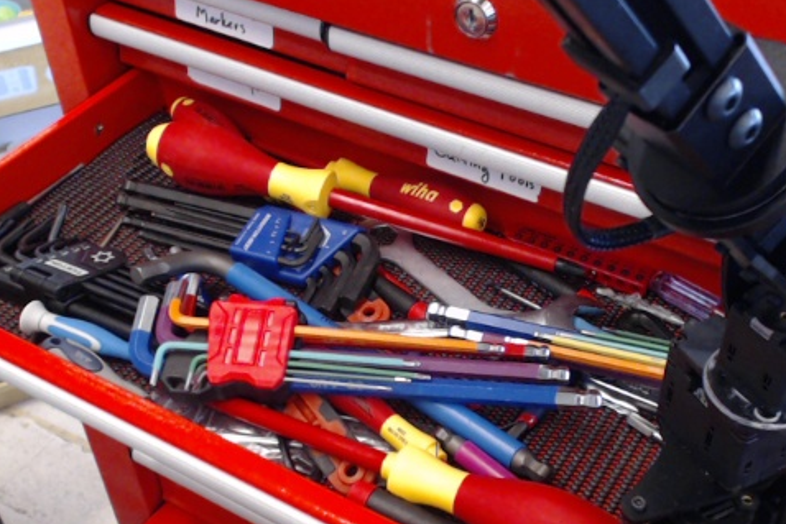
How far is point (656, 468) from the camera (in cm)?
37.3
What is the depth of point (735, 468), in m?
0.35
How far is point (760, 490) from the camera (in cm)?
36.6
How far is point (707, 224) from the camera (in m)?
0.23
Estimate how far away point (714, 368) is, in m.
0.34
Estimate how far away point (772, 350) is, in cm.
31.2
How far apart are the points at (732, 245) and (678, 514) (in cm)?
14.3
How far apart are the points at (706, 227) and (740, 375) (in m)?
0.12
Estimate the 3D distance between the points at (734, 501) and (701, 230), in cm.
18.5
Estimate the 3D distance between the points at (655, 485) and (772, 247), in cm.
13.5
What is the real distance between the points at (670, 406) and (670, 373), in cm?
1.6
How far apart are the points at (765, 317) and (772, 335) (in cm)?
0.8
